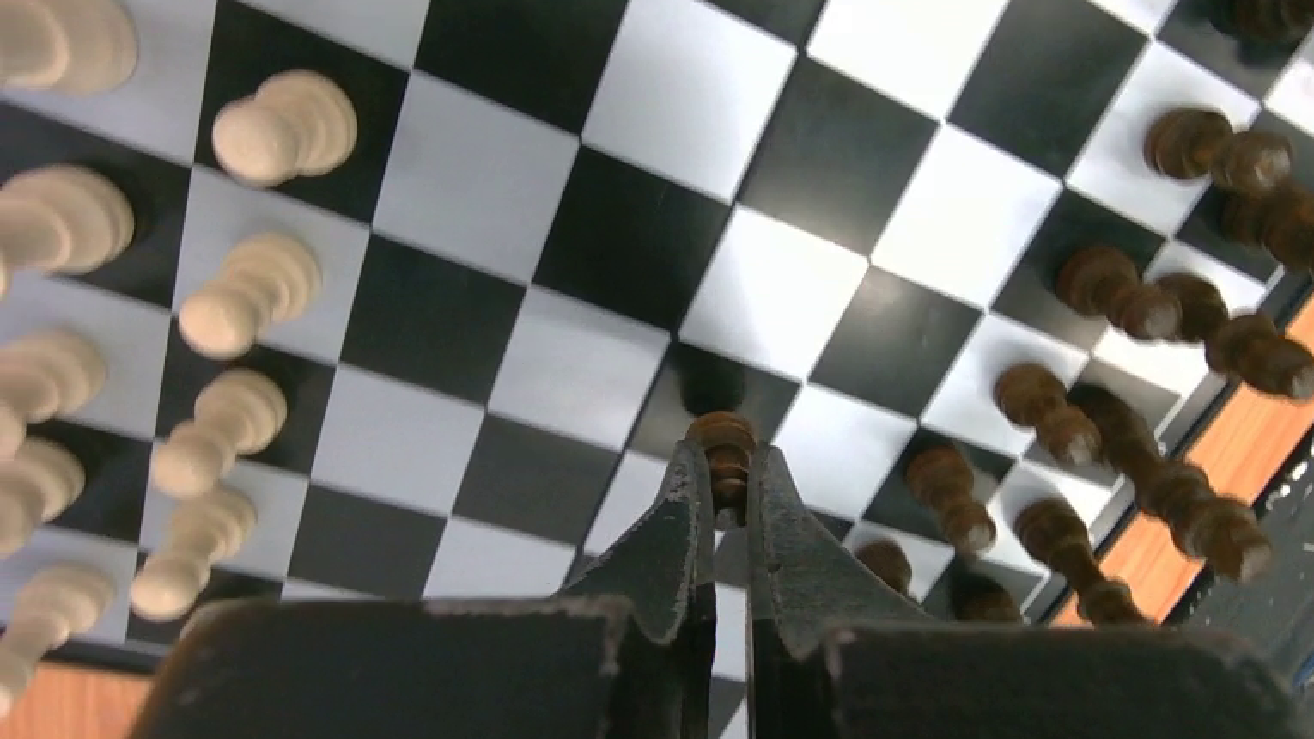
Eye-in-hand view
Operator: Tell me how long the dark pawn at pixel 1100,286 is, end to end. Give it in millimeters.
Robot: 27 millimeters end to end.
